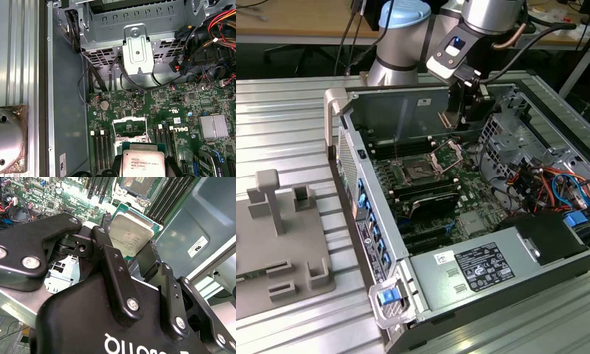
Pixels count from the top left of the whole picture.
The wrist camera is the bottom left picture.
(1) I'm trying to tell which is farther from the camera, the cpu at (131, 236) or the spot at (79, 343).
Solution: cpu at (131, 236)
(2) Compare the spot at (226, 315) with the spot at (33, 262): which one is closer to the camera?
Solution: spot at (33, 262)
(3) Checking: how far is the spot at (109, 306) from my camera right now in inches?
Solution: 2.7
